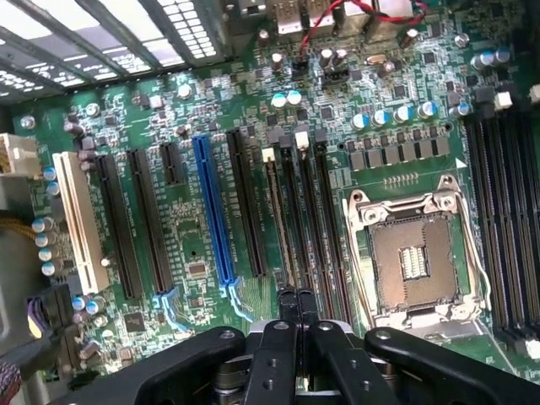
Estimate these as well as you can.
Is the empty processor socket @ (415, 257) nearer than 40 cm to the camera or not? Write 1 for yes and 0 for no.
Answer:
1
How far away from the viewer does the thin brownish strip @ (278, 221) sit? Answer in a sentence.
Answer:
From the lens, the thin brownish strip @ (278, 221) is about 20.4 cm away.
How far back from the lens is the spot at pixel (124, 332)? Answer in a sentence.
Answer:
Looking through the camera, the spot at pixel (124, 332) is about 21.3 cm away.
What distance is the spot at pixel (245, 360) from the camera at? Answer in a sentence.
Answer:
The distance between the lens and the spot at pixel (245, 360) is 10.0 cm.
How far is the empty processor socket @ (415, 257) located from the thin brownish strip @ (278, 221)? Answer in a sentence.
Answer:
Between the empty processor socket @ (415, 257) and the thin brownish strip @ (278, 221), the distance is 8.8 cm.
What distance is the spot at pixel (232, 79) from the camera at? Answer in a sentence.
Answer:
In camera coordinates, the spot at pixel (232, 79) has a depth of 20.1 cm.
